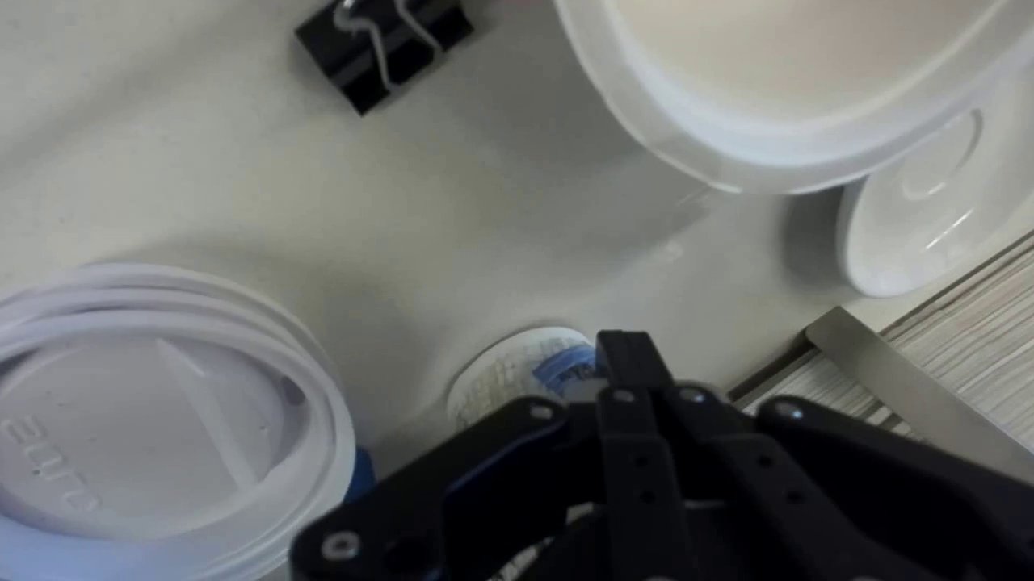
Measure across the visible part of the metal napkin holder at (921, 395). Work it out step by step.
True size ≈ 2.2 cm
Edge pixels: (906, 423), (939, 381)
Size in the image = √((939 − 906)² + (423 − 381)²) = 53 px
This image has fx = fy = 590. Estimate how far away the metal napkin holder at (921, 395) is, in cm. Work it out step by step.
Distance from the camera = focal length × true size / size in the image = 590 × 2.2 / 53 = 24.5 cm
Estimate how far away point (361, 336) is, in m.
0.175
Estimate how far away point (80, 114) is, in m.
0.116
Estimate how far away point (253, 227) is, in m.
0.143
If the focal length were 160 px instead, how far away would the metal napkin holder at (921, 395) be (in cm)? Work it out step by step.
Distance from the camera = focal length × true size / size in the image = 160 × 2.2 / 53 = 6.6 cm
